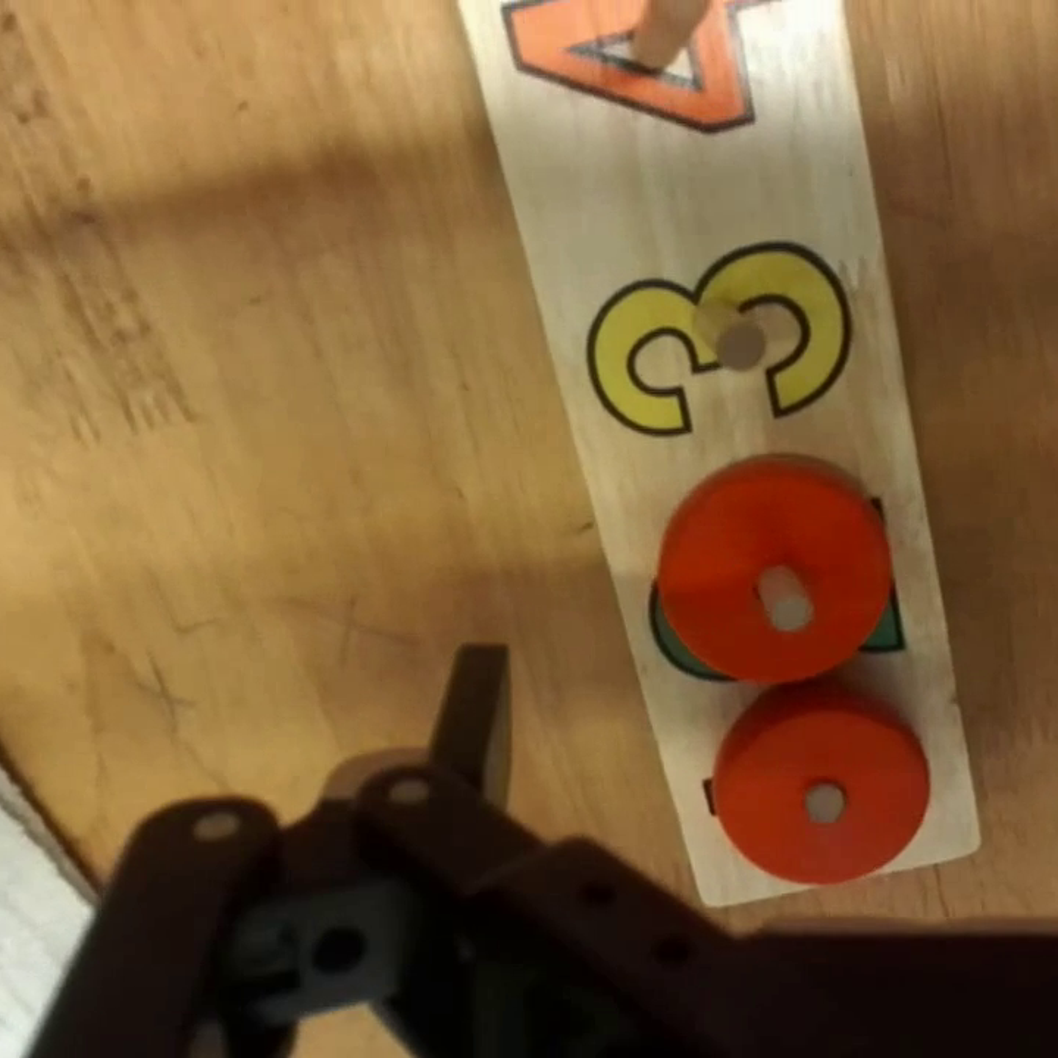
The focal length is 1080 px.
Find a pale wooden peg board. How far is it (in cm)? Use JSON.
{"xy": [642, 193], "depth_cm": 17.1}
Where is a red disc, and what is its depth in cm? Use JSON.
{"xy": [819, 781], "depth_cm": 18.6}
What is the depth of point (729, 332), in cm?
17.6
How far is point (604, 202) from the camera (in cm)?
17.2
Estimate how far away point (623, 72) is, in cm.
16.6
